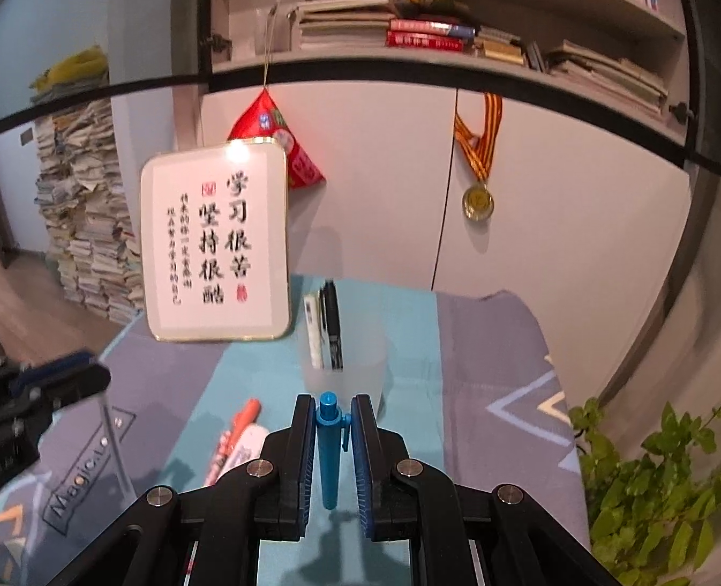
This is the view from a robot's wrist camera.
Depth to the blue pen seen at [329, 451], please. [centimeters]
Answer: 12.8cm
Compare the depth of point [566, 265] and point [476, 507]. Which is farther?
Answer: point [566, 265]
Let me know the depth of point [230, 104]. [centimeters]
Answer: 56.0cm
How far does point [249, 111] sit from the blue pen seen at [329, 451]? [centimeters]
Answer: 58.0cm
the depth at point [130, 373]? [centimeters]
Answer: 31.8cm
